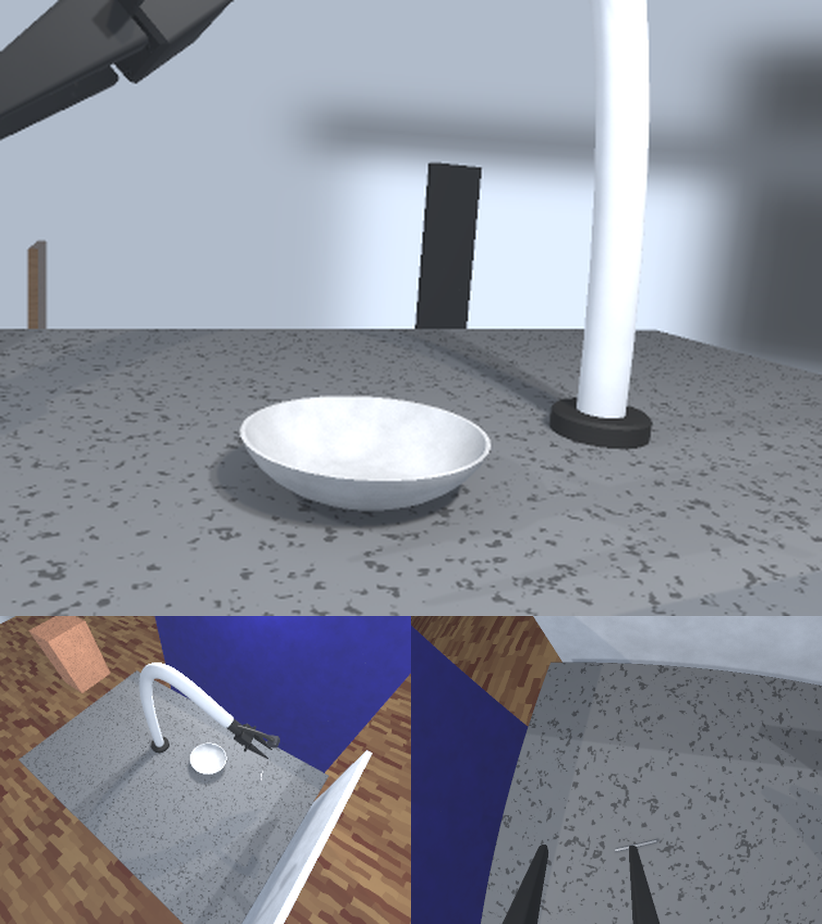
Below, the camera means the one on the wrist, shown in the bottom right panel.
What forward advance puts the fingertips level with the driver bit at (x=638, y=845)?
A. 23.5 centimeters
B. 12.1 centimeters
B
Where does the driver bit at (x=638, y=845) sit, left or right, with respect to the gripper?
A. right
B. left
A
